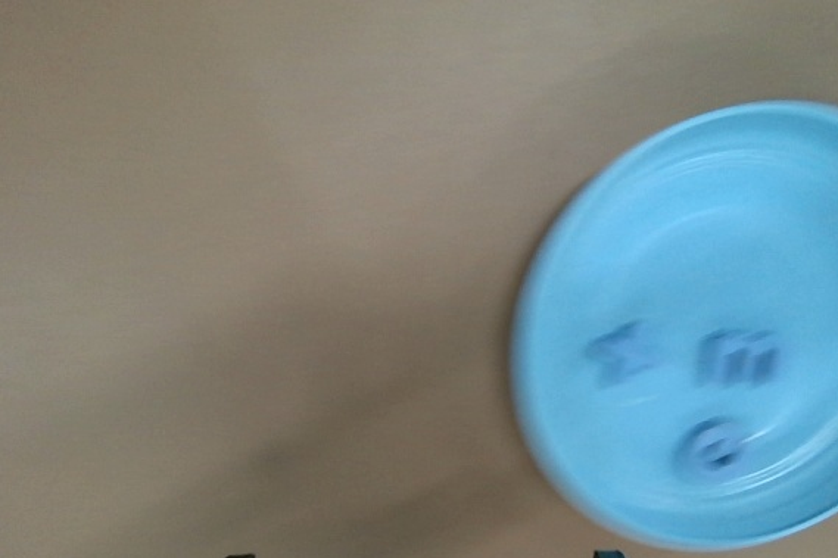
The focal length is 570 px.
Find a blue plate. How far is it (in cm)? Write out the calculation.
Position in the image: (813, 221)
Endpoints: (720, 109), (720, 549)
Span in the image = 549 - 109 = 440 px
Physical span ~ 19.7 cm
Depth = focal length * physical span / span in the image = 570 * 19.7 / 440 = 25.5 cm
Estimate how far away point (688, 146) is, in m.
0.231
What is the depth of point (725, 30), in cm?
23.4
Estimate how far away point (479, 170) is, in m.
0.243
